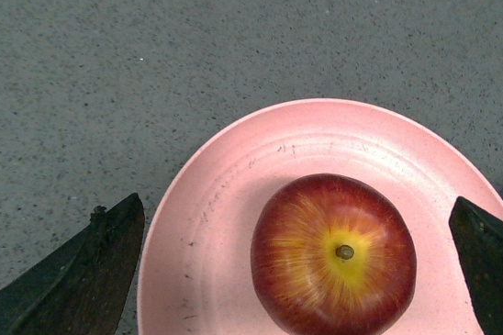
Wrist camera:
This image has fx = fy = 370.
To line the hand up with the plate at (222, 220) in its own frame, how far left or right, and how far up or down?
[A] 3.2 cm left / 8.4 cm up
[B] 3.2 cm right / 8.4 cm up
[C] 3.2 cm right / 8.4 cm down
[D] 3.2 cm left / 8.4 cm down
D
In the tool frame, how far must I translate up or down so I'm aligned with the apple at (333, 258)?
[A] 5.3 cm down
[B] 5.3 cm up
A
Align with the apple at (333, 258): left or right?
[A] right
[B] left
A
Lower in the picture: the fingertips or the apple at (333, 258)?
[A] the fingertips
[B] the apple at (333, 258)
B
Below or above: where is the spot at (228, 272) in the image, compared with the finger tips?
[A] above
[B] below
B
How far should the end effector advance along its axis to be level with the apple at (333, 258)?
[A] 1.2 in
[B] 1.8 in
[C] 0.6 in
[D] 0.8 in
A
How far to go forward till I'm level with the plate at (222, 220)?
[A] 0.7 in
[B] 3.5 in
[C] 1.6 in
B
